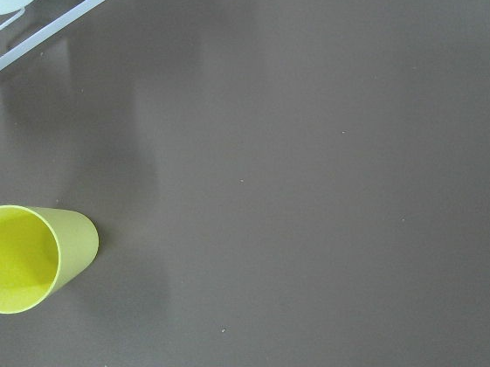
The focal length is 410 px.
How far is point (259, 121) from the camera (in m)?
0.364
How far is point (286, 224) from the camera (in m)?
0.358
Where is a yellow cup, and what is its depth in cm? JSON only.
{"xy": [36, 259], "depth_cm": 34.4}
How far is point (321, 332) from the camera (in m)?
0.353
